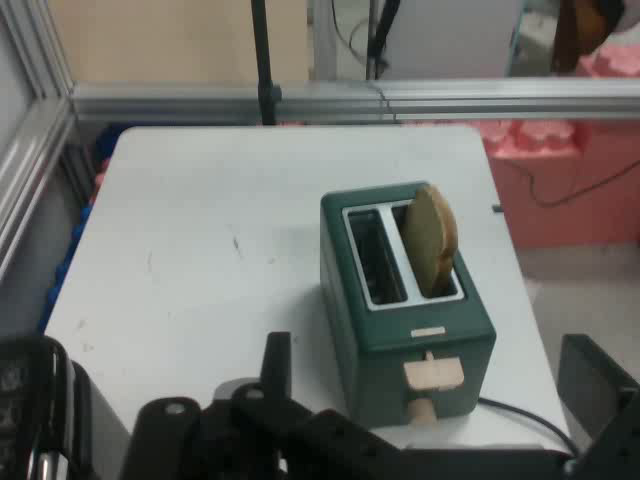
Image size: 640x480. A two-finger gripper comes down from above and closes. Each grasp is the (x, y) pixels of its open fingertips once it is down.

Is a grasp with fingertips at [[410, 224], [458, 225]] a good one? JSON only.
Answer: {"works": true}

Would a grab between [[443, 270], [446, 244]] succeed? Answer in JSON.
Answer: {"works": false, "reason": "finger_hits_object"}

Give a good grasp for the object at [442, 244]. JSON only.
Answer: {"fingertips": [[406, 232], [465, 225]]}

